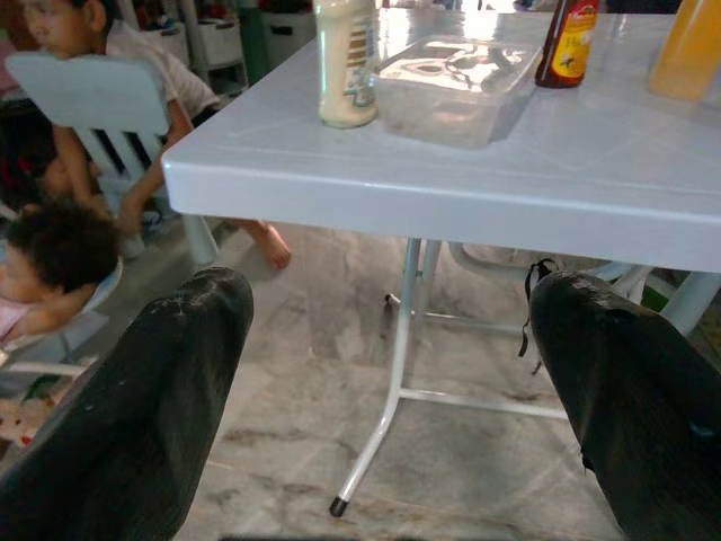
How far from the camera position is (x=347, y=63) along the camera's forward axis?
0.368 m

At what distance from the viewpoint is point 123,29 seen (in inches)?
41.73

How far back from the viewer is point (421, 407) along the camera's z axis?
104.9 cm

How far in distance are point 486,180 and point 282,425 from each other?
834mm

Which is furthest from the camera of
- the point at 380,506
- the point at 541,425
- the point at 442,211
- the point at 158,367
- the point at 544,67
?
the point at 541,425

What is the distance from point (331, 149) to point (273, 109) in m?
0.114

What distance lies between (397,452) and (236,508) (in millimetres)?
334

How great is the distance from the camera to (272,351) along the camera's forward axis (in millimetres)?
1174

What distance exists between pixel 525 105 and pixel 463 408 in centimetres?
76.2

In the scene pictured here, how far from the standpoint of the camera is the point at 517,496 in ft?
2.947

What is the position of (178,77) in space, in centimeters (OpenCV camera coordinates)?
(-51.3, -52.1, 123.0)

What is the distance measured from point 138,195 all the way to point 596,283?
1.310 m

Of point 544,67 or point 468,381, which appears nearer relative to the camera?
point 544,67

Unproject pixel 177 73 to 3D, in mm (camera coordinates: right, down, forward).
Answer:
(-515, -529, 1227)

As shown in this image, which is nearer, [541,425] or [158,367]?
[158,367]

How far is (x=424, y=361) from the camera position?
3.804 feet

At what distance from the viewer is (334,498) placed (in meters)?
0.888

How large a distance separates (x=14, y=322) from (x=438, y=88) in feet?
3.047

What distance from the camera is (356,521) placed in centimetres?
85.8

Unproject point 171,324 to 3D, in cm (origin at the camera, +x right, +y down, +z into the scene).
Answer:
(-3.0, 0.8, 7.0)

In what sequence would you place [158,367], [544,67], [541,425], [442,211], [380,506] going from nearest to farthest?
[158,367] < [442,211] < [544,67] < [380,506] < [541,425]

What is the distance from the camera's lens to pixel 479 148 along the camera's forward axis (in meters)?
0.375

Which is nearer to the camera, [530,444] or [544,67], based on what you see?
[544,67]
